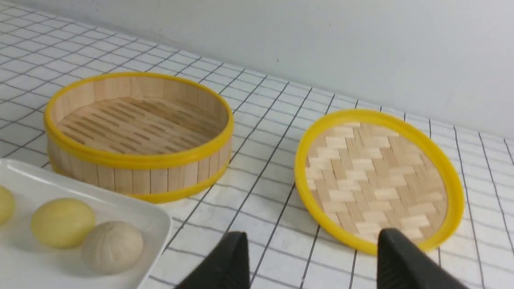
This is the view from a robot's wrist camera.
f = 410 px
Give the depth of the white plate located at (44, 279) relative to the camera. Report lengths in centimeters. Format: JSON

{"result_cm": 37.0}

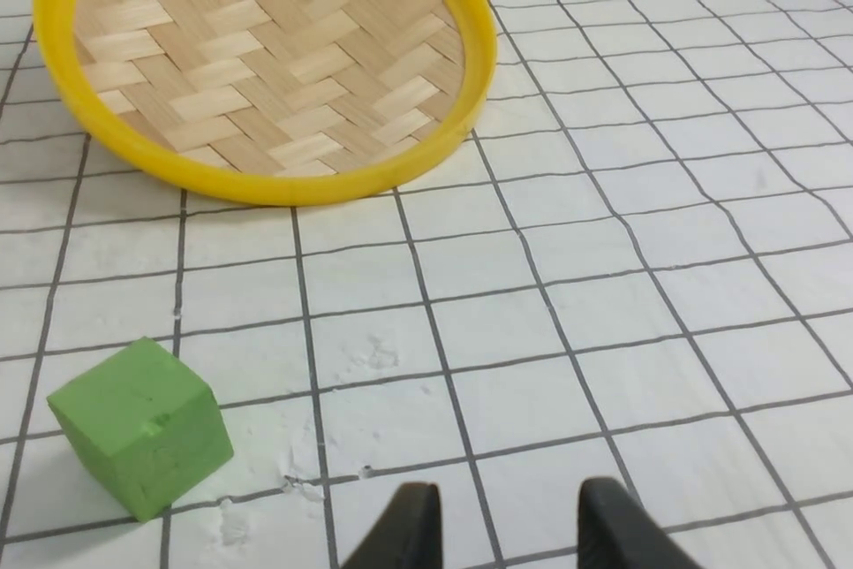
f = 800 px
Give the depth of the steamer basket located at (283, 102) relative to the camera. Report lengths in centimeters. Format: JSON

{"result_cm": 40.4}

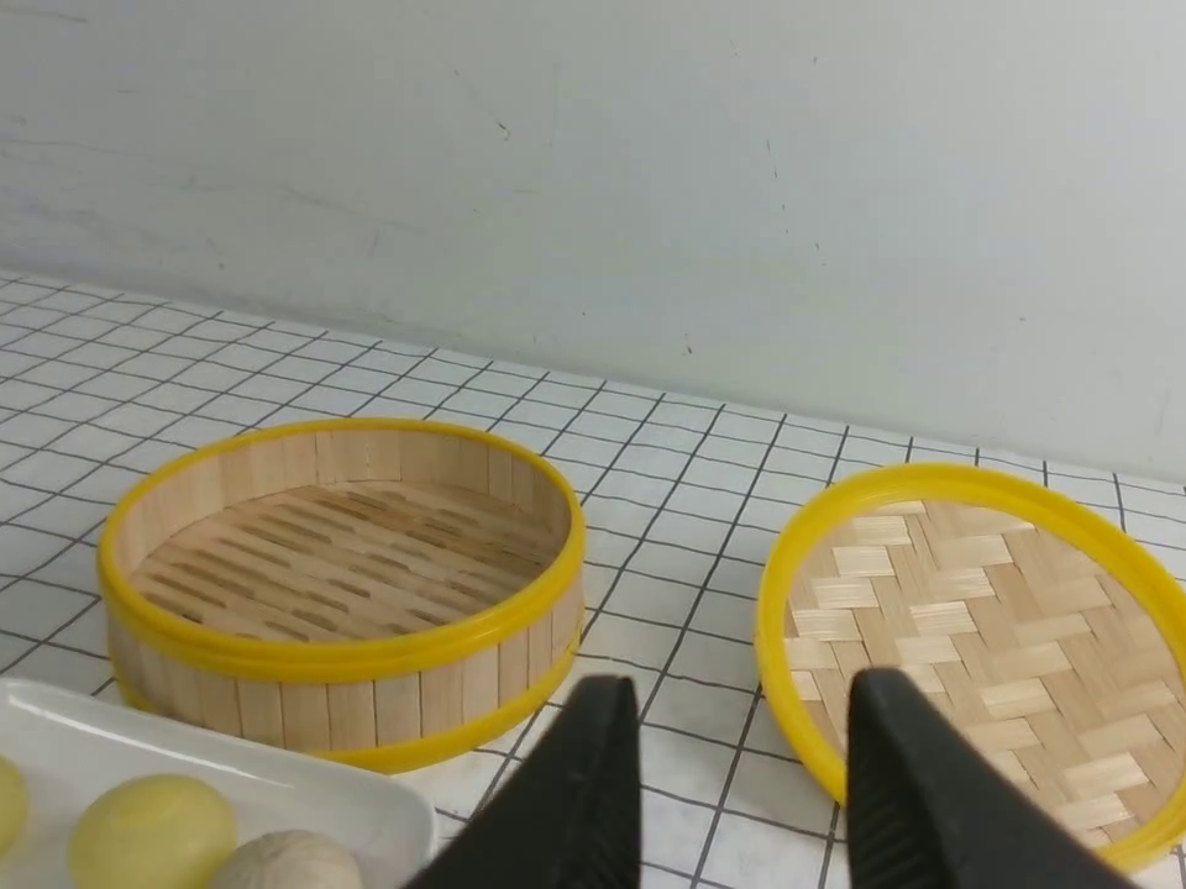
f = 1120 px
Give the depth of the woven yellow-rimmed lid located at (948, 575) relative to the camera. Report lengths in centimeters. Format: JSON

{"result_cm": 57.3}

